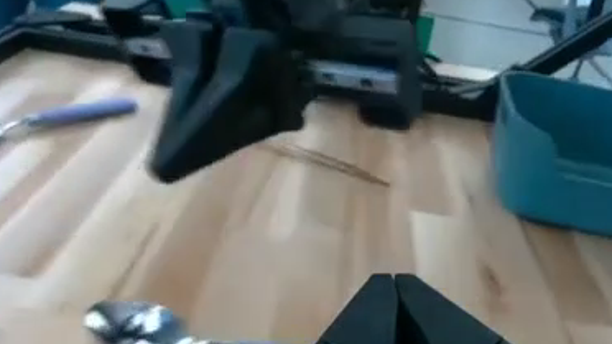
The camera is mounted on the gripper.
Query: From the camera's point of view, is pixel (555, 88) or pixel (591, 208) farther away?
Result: Farther: pixel (555, 88)
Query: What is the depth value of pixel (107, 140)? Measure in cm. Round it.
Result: About 46 centimetres from the camera.
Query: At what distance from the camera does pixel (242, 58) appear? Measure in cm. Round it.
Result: It's roughly 25 centimetres from the lens.
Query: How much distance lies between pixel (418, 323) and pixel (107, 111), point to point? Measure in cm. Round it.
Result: About 46 centimetres, straight-line.
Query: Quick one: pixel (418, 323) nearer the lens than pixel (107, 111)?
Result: Yes.
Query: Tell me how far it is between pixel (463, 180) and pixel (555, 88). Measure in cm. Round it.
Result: Approximately 12 centimetres.
